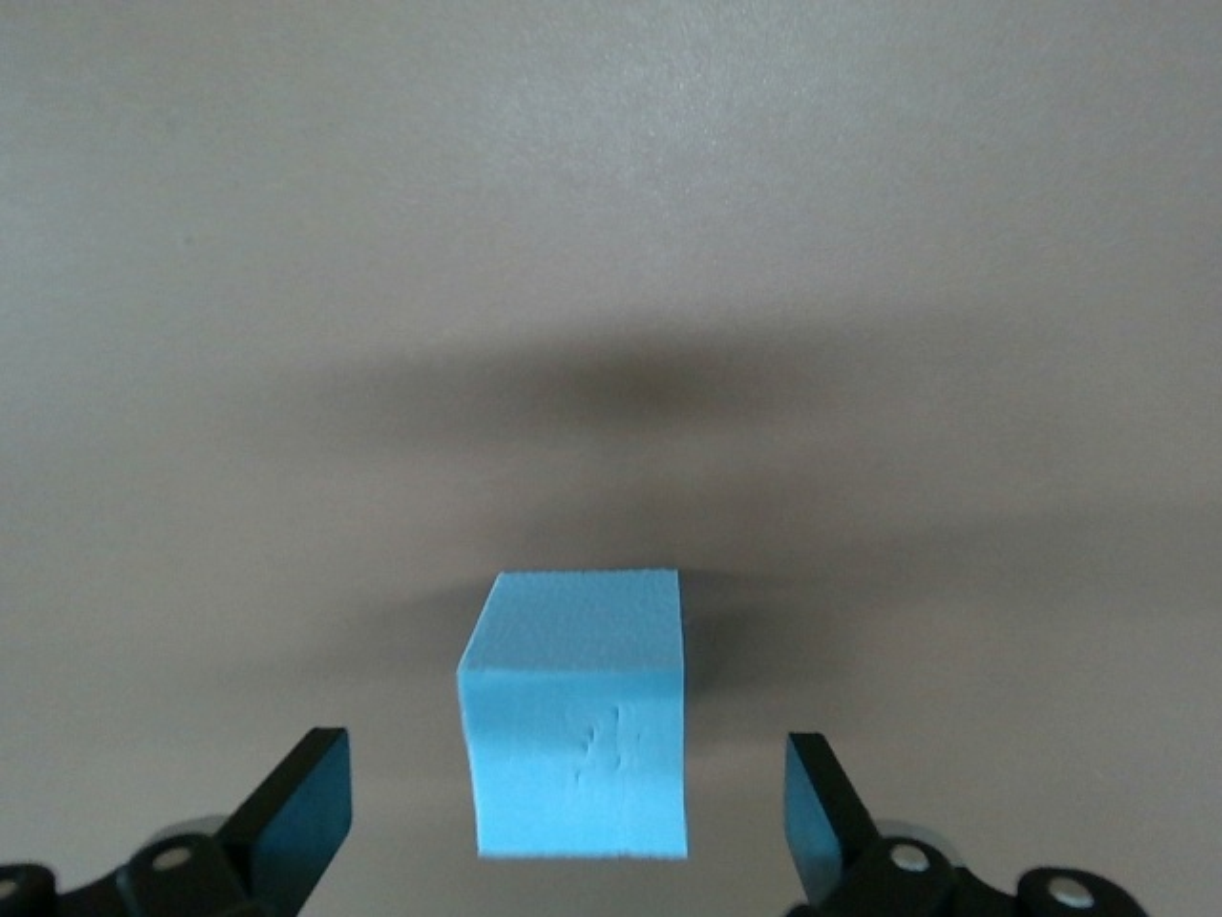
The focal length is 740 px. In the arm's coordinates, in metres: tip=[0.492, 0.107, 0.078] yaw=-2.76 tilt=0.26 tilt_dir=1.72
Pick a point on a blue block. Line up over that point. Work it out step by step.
Blue block: pixel (569, 669)
Going straight down, the gripper lands at: (585, 658)
Offset right in the image: about -0.004 m
Offset up in the image: about -0.001 m
Image right, in the arm's axes = (cos(yaw), sin(yaw)) = (cos(-2.76), sin(-2.76)) = (-0.928, -0.372)
Image up, in the arm's axes = (-sin(yaw), cos(yaw)) = (0.372, -0.928)
Move = offset right * image right + offset up * image up = -0.004 * (-0.928, -0.372) + (-0.001) * (0.372, -0.928) = (0.003, 0.002) m
New position = tip + move = (0.492, 0.107) + (0.003, 0.002) = (0.495, 0.109) m
Distance to move = sqrt(0.003^2 + 0.002^2) = 0.004 m
Lined up to begin with (within 0.02 m)? 0.004 < 0.02, so yes
